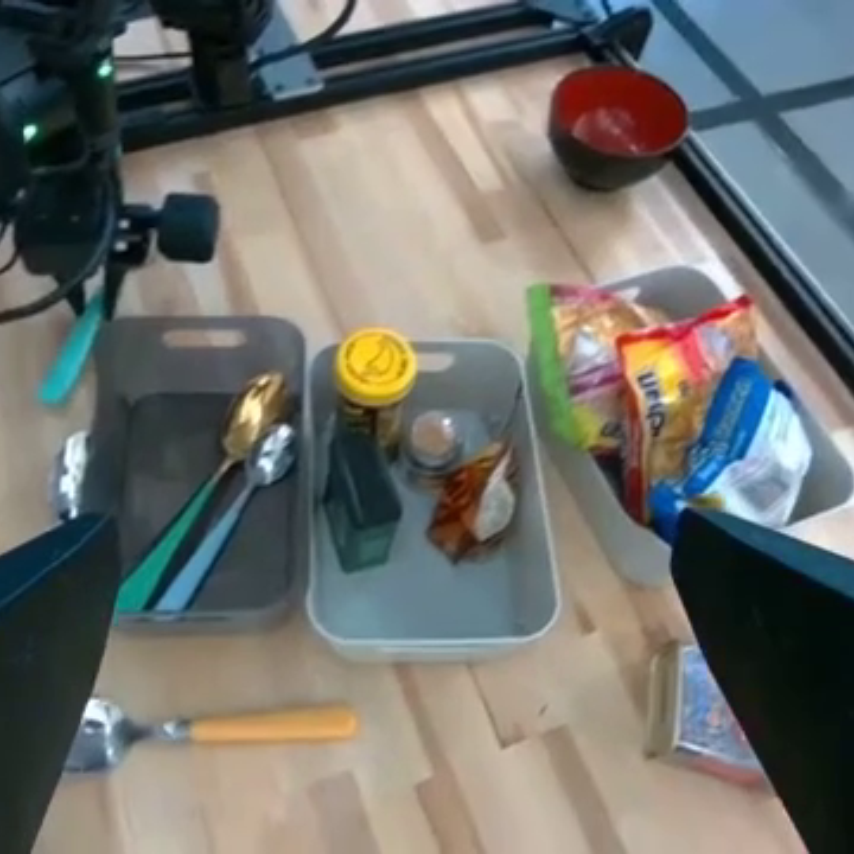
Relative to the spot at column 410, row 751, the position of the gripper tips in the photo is higher.
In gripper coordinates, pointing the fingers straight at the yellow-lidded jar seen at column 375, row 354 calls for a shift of 9mm right and 70mm down.
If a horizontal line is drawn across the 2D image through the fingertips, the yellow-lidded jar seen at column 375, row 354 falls above it.
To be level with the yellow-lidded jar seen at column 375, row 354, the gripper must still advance 348mm.
